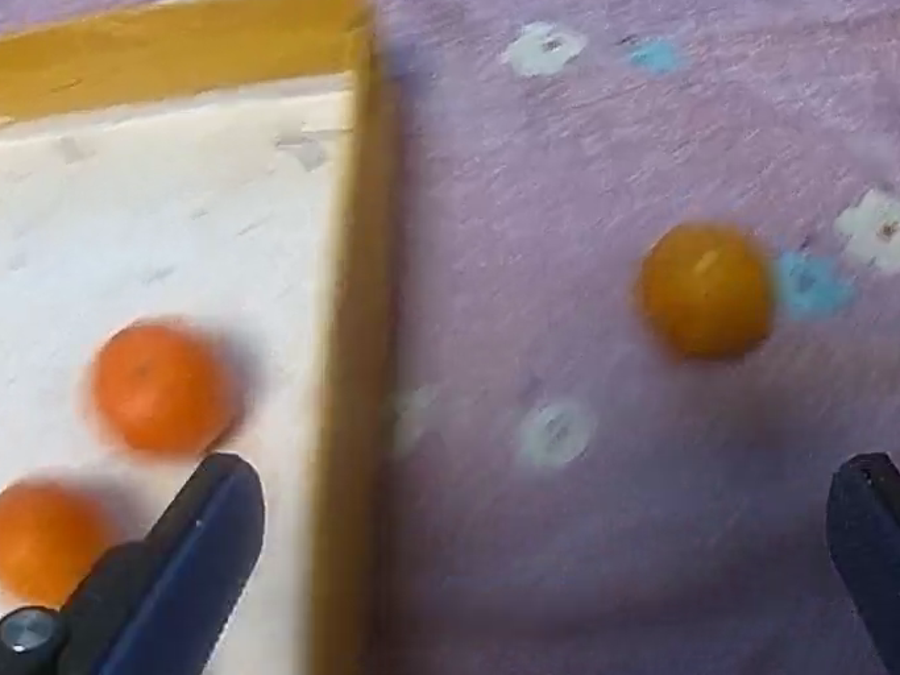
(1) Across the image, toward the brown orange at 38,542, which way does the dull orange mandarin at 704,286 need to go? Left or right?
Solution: left
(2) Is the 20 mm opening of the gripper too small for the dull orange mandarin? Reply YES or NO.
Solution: YES
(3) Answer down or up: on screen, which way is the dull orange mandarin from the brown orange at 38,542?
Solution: up
